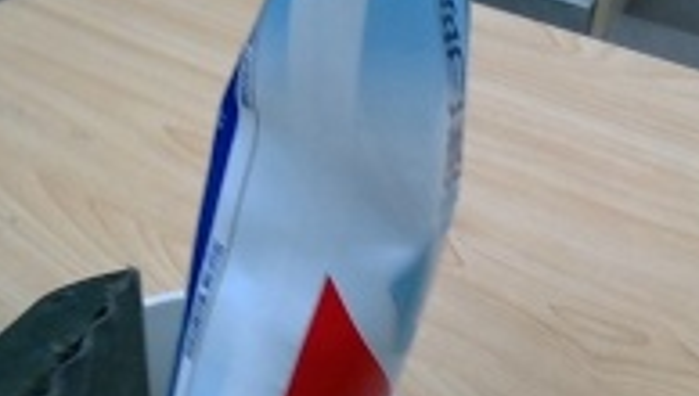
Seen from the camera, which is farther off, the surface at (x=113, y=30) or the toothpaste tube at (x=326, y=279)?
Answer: surface at (x=113, y=30)
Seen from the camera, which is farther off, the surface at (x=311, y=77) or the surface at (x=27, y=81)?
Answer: surface at (x=27, y=81)
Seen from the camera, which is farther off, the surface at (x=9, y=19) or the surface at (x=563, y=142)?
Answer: surface at (x=9, y=19)
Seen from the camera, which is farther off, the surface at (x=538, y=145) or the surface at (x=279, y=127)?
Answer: surface at (x=538, y=145)
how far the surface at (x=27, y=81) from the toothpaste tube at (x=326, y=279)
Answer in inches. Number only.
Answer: 13.5
